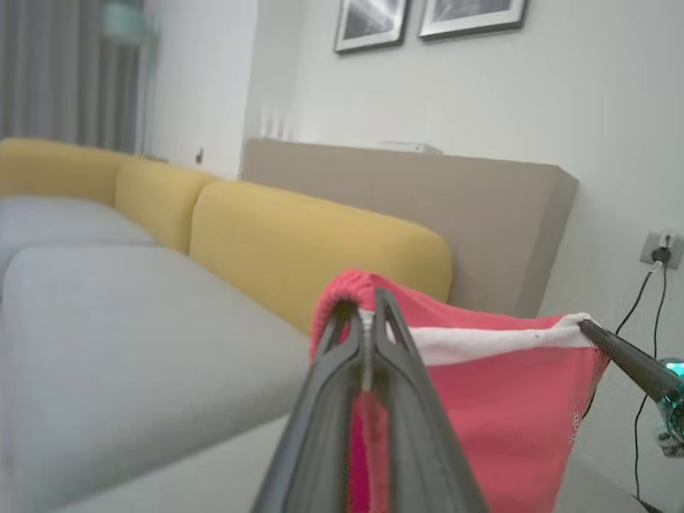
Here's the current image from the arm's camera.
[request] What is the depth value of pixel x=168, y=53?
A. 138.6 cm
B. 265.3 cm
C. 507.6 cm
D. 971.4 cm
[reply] B
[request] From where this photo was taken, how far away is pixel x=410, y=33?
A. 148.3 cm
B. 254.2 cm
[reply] A
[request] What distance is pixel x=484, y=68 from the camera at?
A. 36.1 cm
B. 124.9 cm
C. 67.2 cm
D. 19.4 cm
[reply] B
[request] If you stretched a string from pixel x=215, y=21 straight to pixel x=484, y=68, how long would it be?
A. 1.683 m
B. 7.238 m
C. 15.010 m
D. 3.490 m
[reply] A
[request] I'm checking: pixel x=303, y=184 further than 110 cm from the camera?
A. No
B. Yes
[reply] B
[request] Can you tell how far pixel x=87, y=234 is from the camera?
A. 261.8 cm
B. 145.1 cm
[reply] B
